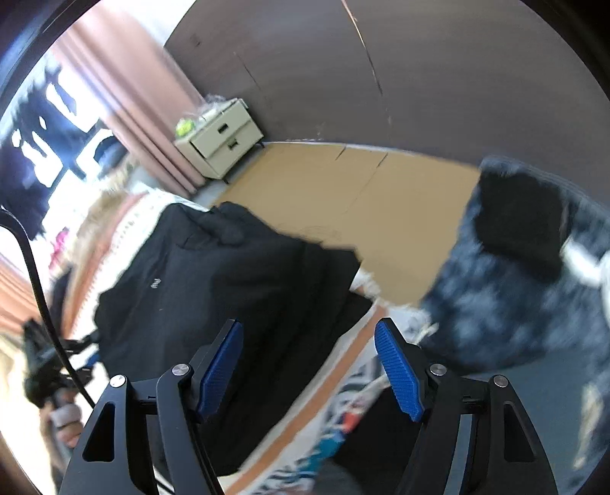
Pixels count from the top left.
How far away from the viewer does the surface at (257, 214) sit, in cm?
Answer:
Looks like 109.3 cm.
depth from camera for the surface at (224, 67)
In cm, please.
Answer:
95.3 cm from the camera.
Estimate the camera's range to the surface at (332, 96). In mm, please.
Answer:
838 mm.
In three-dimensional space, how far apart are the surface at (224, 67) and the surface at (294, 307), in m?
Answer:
I'd say 1.475 m.
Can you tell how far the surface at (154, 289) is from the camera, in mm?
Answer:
Around 229 mm.
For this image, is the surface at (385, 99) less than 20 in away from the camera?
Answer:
No.
